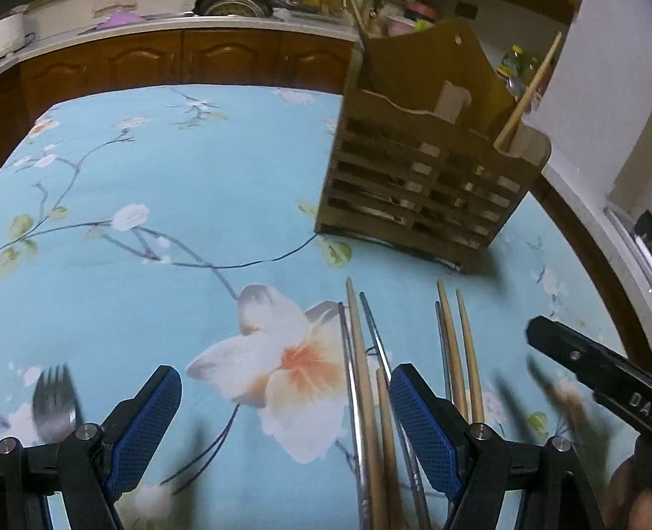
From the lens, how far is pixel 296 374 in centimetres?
16.6

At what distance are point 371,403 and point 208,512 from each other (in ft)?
0.346

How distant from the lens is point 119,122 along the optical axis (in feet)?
0.992

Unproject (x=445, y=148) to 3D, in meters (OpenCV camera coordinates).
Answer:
(0.078, -0.074, 0.182)

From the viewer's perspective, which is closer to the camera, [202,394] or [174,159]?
[202,394]

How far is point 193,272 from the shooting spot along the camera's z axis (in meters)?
0.191

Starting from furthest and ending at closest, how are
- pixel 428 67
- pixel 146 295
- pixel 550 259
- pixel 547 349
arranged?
pixel 550 259 > pixel 428 67 > pixel 146 295 > pixel 547 349

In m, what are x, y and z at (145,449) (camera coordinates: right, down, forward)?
(-0.052, 0.055, 0.070)

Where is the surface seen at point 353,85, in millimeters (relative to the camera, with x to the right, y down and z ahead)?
(19, -103, 161)

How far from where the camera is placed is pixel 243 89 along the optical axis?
1.376 feet

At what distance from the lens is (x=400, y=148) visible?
18.8cm

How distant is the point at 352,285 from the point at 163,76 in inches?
46.01

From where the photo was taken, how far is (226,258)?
205 mm

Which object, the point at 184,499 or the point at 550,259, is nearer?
the point at 184,499

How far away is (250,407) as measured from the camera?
0.483 feet

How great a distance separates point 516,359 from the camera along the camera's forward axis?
0.693 feet

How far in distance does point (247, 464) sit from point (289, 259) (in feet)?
0.447

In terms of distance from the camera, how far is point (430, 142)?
18.0 centimetres

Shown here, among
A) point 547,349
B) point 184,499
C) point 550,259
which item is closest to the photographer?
point 184,499

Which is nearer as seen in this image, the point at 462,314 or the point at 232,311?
the point at 232,311

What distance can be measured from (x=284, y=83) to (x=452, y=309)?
1.157 metres

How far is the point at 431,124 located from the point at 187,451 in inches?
8.84

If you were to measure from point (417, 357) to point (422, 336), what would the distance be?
0.017 metres
